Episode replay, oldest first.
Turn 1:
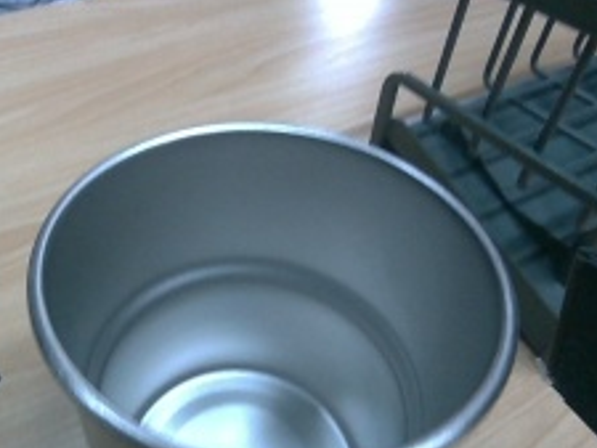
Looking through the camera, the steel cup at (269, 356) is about 0.156 meters away.
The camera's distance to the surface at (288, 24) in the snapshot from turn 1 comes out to 0.360 meters.
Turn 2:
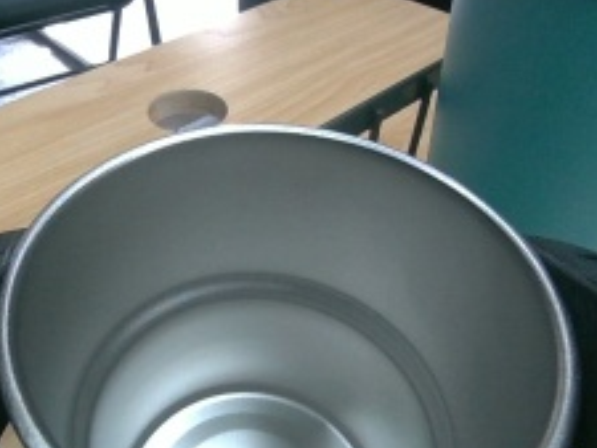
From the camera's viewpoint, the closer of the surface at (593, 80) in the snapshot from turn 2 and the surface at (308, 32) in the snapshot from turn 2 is the surface at (593, 80) in the snapshot from turn 2.
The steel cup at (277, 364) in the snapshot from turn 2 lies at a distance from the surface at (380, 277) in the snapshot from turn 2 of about 0.032 meters.
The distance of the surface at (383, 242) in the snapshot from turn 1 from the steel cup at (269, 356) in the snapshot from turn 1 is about 0.049 meters.
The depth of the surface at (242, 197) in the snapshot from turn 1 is 0.135 meters.
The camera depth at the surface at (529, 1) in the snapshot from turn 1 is 0.159 meters.
